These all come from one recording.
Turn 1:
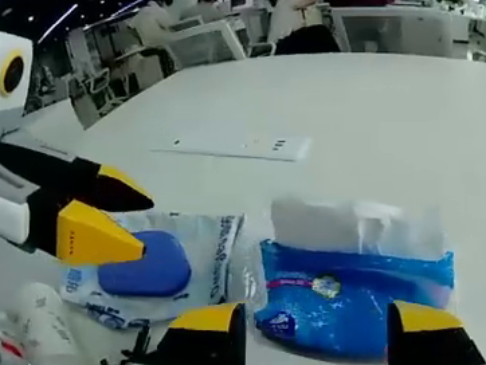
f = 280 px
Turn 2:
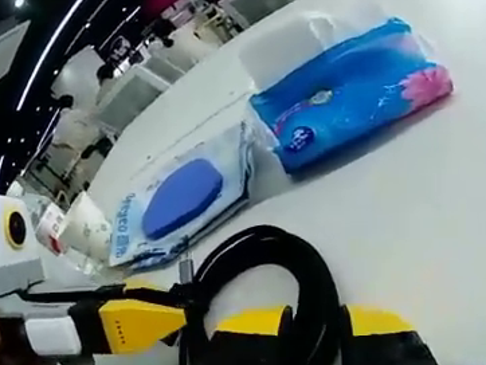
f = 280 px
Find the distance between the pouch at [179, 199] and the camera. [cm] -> 28.3 cm.
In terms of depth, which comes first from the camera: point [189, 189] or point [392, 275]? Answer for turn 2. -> Point [392, 275].
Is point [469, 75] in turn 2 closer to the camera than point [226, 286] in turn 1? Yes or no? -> Yes.
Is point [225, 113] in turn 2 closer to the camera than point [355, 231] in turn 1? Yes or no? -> No.
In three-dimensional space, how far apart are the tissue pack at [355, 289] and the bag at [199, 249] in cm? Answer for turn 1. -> 15.8 cm.
